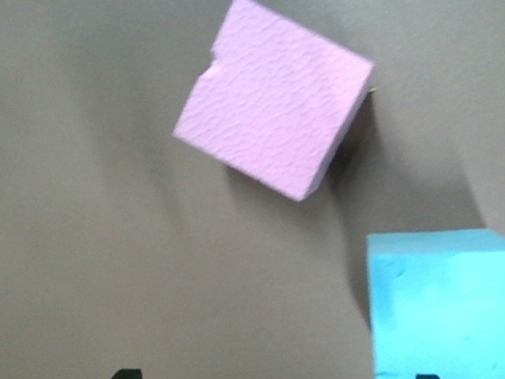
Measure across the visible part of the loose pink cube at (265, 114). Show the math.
Physical size ≈ 6.0 cm
Edge pixels: (237, 169), (309, 30)
Size in the image = √((309 - 237)² + (169 - 30)²) = 157 px
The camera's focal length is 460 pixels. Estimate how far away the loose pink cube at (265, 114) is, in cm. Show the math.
Depth = focal length × physical size / size in the image = 460 × 6.0 / 157 = 17.6 cm
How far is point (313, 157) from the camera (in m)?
0.18
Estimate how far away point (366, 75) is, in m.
0.17
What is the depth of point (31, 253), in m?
0.27
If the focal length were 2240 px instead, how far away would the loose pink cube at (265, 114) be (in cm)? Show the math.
Depth = focal length × physical size / size in the image = 2240 × 6.0 / 157 = 85.6 cm
